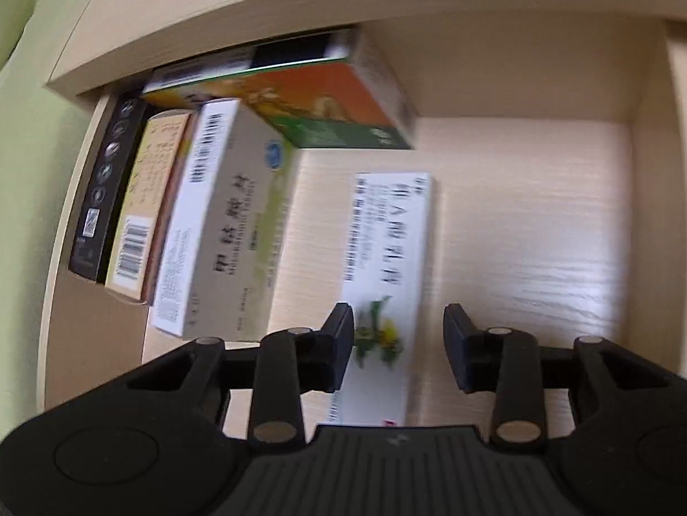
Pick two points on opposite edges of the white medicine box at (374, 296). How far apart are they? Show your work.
Physical size: about 3.1 cm
Edges: (340, 293), (420, 302)
Apparent size = sqrt((420 - 340)^2 + (302 - 293)^2) = 81 px
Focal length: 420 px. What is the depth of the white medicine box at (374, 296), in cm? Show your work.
Distance = focal length * physical size / apparent size = 420 * 3.1 / 81 = 16.1 cm
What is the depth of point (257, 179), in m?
0.177
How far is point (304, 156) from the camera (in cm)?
21.0
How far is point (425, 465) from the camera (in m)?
0.050
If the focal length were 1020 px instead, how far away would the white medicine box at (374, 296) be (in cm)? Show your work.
Distance = focal length * physical size / apparent size = 1020 * 3.1 / 81 = 39.0 cm
